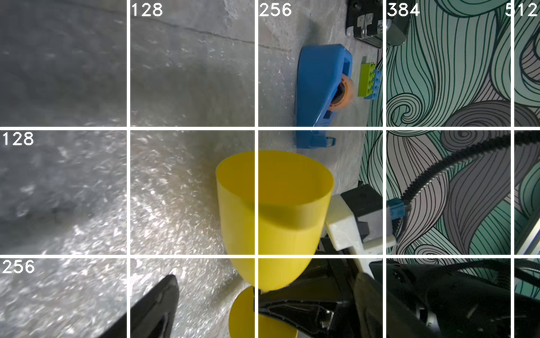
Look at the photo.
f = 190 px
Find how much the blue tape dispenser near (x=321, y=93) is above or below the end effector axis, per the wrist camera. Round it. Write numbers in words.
up by seven centimetres
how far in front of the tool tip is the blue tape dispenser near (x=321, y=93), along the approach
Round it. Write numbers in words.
seventeen centimetres
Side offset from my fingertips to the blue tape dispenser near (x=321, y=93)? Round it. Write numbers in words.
right by six centimetres
